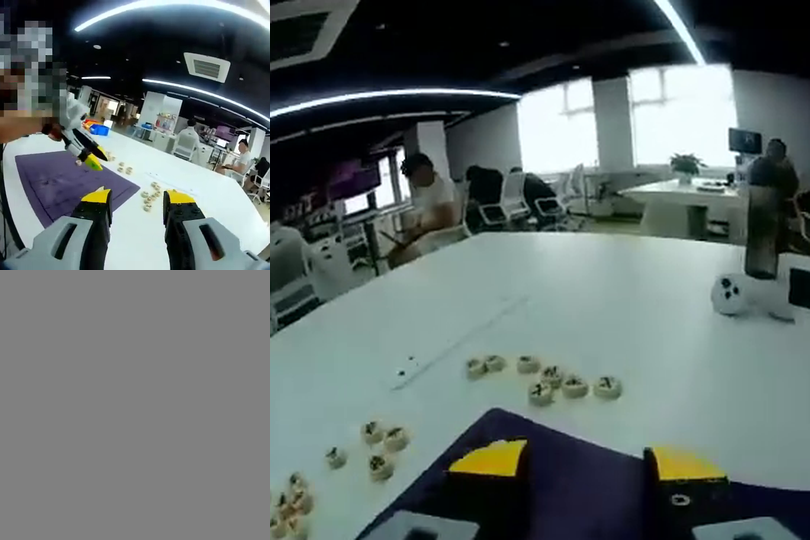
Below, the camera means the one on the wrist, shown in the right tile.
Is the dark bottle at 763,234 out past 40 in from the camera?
No.
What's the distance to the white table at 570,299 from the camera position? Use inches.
20.1 in.
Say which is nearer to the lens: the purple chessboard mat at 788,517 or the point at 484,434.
The purple chessboard mat at 788,517.
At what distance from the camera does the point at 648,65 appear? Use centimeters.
373.3 cm.
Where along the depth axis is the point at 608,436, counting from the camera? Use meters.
0.233 m.
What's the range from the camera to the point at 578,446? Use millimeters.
227 mm.
